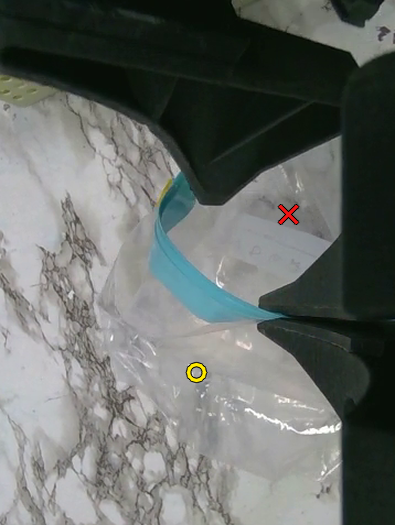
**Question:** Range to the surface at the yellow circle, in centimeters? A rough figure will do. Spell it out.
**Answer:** Thirty-seven centimetres.

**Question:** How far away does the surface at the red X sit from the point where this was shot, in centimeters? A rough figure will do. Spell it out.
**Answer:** Thirty-four centimetres.

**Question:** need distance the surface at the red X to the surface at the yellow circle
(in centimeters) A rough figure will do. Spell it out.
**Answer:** Fifteen centimetres.

